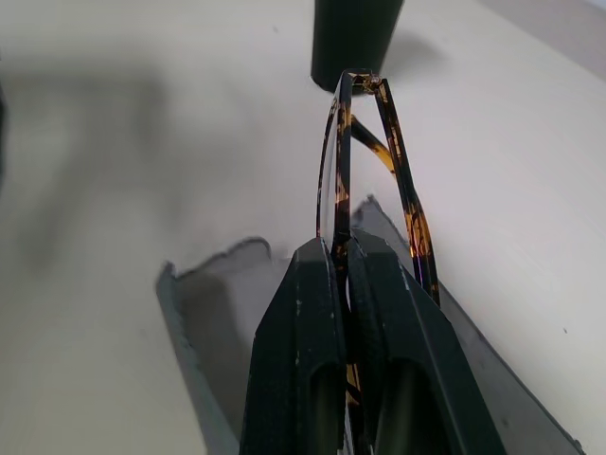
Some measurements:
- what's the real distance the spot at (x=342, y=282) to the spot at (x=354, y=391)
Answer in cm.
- 2.3 cm.
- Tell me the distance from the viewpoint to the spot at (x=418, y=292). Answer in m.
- 0.069 m.
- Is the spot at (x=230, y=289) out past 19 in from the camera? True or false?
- False.
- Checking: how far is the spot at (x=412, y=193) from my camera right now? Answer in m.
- 0.102 m.
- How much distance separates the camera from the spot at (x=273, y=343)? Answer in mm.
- 63 mm.
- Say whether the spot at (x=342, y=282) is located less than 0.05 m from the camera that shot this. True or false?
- False.
